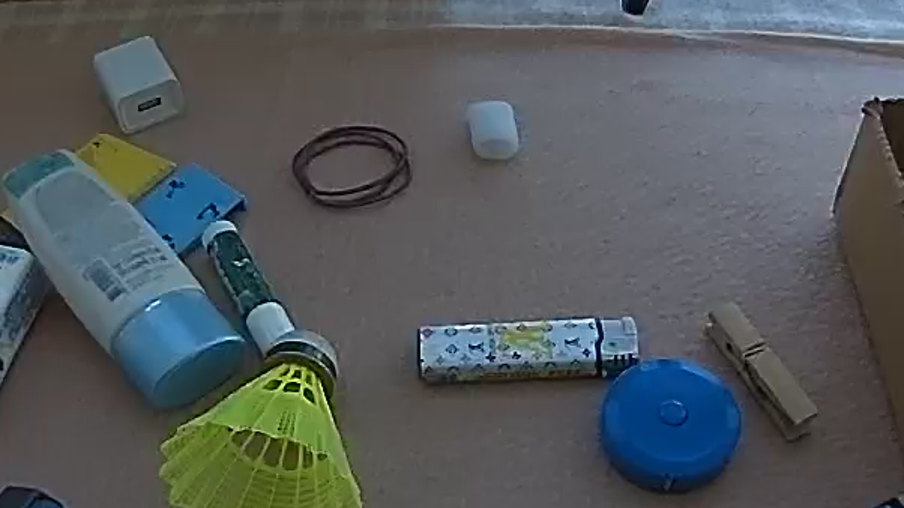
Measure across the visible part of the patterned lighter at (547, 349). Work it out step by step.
True span ~ 8.3 cm
Opposite edges: (415, 353), (638, 347)
Span in the image = sqrt((638 - 415)**2 + (353 - 347)**2) = 223 px
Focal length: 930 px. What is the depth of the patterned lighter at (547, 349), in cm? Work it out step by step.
Distance = focal length * true span / span in the image = 930 * 8.3 / 223 = 34.6 cm
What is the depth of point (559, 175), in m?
0.417
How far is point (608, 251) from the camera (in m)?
0.385
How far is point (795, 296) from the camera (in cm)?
36.7
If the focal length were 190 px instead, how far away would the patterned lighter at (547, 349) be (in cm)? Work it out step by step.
Distance = focal length * true span / span in the image = 190 * 8.3 / 223 = 7.1 cm
